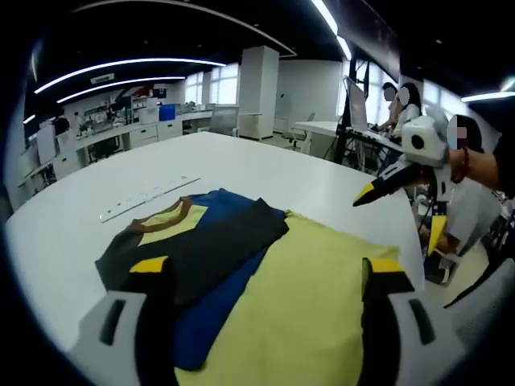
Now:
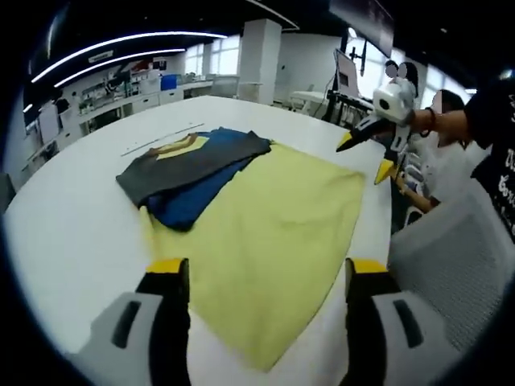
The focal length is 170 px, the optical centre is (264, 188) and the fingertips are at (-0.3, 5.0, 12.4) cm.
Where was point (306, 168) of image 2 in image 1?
[334, 255]
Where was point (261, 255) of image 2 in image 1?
out of view
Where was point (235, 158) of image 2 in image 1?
[245, 253]
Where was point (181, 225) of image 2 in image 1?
[189, 365]
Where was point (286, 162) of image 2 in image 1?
[307, 245]
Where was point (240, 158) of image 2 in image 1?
[251, 250]
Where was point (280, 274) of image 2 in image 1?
out of view
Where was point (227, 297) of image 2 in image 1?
out of view
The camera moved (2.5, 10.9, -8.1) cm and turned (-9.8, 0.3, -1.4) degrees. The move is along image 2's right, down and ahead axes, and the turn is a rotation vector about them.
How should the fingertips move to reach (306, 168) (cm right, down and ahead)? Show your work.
Match in image 1: (334, 255)
Lens distortion: too large to triangulate
Depth by eye ≈ 33.4 cm
Right of the camera ≈ 8.5 cm
Down from the camera ≈ -4.1 cm
Offset = (right, down, depth) − fingertips = (8.5, -4.1, 33.4) − (-0.3, 5.0, 12.4) = (8.8, -9.1, 21.0) cm
Between the fingers? no
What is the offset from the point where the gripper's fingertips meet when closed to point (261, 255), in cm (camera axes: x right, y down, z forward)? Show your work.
Match in image 1: out of view, so can't triangulate
Depth by eye ≈ 17.7 cm
Right of the camera ≈ -0.4 cm
Down from the camera ≈ 7.3 cm
Offset = (right, down, depth) − fingertips = (-0.4, 7.3, 17.7) − (-0.3, 5.0, 12.4) = (-0.1, 2.3, 5.3) cm
Between the fingers? no
